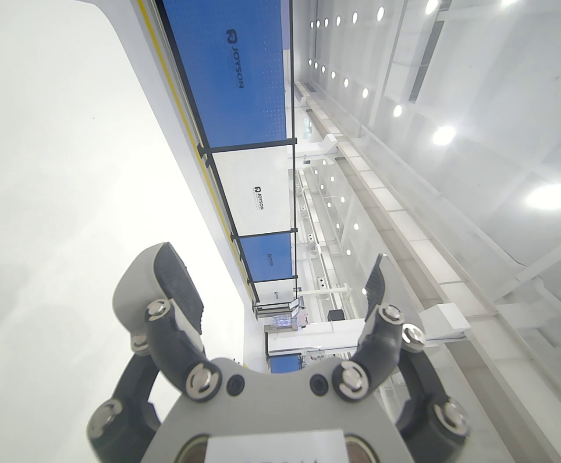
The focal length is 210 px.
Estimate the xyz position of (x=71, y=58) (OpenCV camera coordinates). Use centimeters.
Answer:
(-23.6, -21.2, 21.2)

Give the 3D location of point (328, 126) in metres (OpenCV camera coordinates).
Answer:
(1.598, -3.654, 6.145)

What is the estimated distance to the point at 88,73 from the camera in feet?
0.773

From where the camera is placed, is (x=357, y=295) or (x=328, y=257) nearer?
(x=357, y=295)

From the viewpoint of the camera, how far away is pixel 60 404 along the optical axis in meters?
0.172

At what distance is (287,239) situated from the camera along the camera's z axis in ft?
9.560

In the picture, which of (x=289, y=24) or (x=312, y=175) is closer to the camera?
(x=289, y=24)

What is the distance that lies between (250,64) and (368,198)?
4.571 metres

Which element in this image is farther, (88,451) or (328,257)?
(328,257)

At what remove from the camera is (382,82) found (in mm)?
4301

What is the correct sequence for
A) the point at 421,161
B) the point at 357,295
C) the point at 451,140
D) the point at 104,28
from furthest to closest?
1. the point at 357,295
2. the point at 421,161
3. the point at 451,140
4. the point at 104,28

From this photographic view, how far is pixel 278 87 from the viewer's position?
185.6 cm

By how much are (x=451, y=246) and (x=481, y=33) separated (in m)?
3.223

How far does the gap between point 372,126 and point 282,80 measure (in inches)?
161.71

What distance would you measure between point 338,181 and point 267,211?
4.481m

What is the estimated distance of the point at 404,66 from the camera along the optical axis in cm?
372.6

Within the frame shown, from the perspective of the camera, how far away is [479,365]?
3.114 m

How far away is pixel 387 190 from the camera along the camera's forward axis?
192.23 inches

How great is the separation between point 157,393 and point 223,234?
2381 mm

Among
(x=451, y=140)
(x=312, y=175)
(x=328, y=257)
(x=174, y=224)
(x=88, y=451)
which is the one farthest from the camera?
(x=312, y=175)

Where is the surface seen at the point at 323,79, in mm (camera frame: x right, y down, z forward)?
(1566, -5559, 6636)

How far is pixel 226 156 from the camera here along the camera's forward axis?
84.47 inches

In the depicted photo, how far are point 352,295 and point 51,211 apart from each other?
20.432ft
